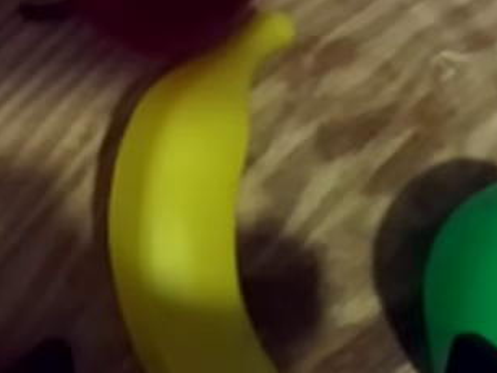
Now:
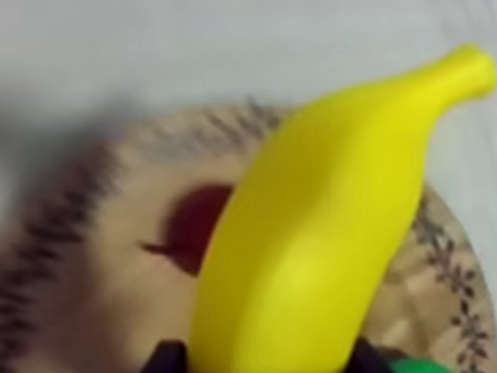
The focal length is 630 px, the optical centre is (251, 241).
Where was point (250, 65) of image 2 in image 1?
out of view
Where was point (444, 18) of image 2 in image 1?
out of view
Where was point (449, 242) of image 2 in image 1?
out of view
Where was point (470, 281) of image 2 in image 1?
out of view
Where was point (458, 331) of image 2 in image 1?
out of view
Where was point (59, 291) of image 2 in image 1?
out of view
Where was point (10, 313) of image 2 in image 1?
out of view
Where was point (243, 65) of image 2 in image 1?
out of view
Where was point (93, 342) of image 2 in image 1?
out of view
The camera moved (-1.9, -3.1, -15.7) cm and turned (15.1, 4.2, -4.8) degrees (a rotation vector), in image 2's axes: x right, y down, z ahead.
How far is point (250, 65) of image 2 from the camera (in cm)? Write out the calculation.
Same point in image 1: out of view, so can't triangulate
Estimated depth ≈ 34.6 cm
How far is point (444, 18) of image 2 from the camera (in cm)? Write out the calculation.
Same point in image 1: out of view, so can't triangulate
Estimated depth ≈ 38.8 cm
